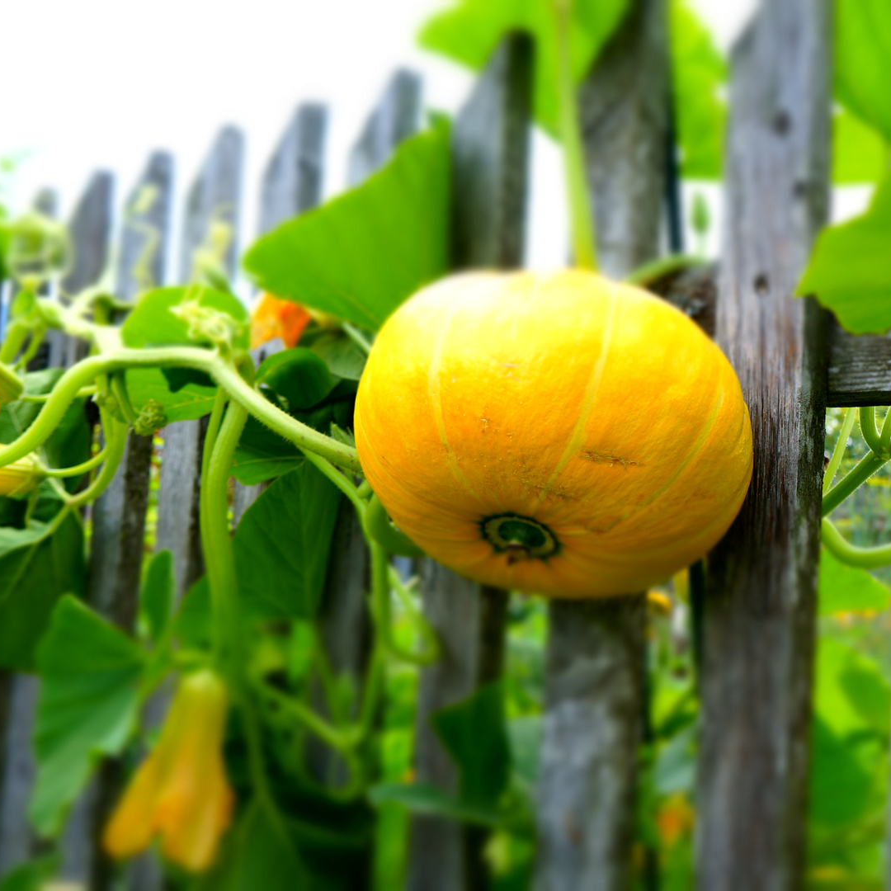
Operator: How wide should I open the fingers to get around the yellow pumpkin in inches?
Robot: 6.4
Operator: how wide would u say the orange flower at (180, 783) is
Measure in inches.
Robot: 2.1
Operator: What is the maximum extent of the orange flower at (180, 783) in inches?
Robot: 4.1
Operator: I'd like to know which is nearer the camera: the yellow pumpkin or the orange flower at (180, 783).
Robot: yellow pumpkin
